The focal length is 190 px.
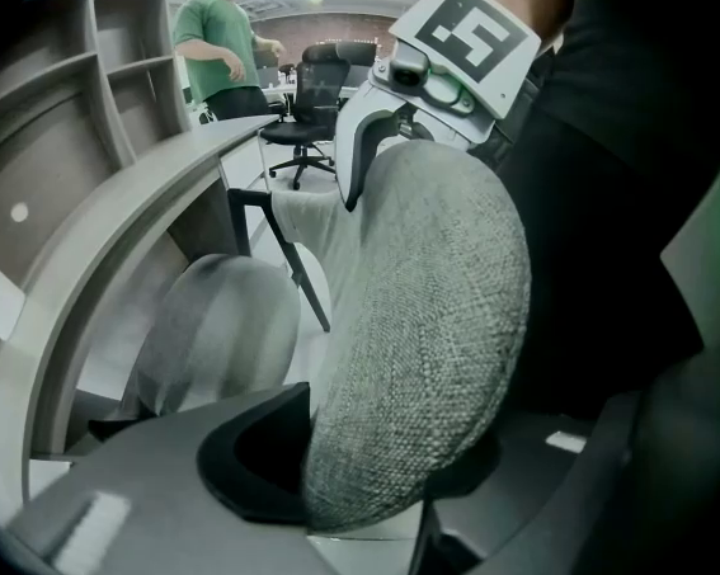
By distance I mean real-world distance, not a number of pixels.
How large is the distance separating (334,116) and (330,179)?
0.57 meters

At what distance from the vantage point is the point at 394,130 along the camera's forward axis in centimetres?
15.4

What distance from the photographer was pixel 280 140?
3.980ft

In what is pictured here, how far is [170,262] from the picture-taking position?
0.55 m

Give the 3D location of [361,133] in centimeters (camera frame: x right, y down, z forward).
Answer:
(0.3, -13.2, 14.0)

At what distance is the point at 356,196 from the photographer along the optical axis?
0.17m

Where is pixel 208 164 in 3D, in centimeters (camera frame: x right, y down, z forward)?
(-33.1, -28.0, 31.2)

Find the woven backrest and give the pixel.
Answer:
[437,314]

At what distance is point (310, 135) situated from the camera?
1231 millimetres

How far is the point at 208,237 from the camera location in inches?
21.13

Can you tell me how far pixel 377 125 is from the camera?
0.14m

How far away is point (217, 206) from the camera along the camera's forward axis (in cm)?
43.3
